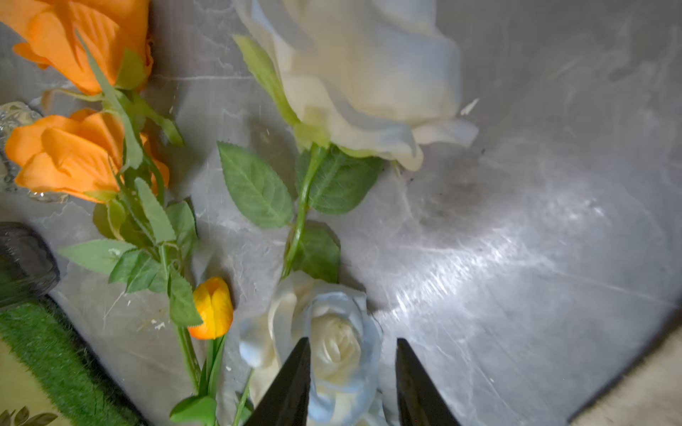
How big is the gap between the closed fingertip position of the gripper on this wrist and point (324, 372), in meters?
0.039

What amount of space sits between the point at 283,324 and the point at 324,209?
6.1 centimetres

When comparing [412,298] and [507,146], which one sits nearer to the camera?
[507,146]

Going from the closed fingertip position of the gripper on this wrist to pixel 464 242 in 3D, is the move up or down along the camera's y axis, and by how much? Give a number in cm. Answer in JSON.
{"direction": "up", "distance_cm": 3.6}

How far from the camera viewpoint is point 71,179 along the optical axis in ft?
0.526

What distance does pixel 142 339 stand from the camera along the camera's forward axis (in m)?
0.310

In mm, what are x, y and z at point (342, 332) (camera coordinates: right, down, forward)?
(-3, 60, 131)

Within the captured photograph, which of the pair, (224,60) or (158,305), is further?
(158,305)

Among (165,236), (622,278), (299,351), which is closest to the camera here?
(299,351)

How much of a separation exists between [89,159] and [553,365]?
30.4 cm

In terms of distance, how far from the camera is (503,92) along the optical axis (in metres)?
0.106

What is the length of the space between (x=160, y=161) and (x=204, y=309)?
11.7 centimetres

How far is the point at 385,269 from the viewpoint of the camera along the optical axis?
6.01 inches

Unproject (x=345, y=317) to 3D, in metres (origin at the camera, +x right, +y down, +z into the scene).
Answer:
(-0.002, 0.054, 0.135)

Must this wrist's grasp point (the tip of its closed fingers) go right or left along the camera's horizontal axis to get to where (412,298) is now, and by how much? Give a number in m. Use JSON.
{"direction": "right", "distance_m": 0.040}

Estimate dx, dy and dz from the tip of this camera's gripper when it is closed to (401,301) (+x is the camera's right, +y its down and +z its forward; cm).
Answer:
(3.4, 0.2, 6.0)

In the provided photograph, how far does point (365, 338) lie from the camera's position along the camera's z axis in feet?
0.463

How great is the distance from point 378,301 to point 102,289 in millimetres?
369

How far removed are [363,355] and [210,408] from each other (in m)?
0.180

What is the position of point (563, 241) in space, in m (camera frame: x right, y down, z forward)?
(0.102, 0.012, 0.114)

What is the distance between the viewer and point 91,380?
1.253ft

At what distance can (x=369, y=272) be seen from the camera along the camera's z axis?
15.8 centimetres

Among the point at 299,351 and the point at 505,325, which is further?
the point at 505,325

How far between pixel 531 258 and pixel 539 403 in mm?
90

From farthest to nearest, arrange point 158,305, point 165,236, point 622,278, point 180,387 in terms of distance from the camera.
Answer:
point 180,387
point 158,305
point 165,236
point 622,278

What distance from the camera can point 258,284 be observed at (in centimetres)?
19.9

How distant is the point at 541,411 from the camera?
0.472 ft
